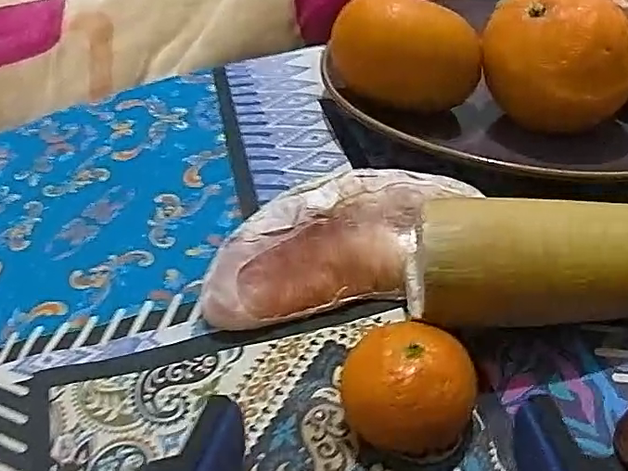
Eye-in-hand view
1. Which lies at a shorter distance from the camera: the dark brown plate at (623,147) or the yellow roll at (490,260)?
The yellow roll.
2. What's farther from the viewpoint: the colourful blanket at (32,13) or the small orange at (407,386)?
It would be the colourful blanket.
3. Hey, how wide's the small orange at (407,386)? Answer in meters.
0.032m or so.
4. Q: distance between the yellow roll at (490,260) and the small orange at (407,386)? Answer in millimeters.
Roughly 37mm.
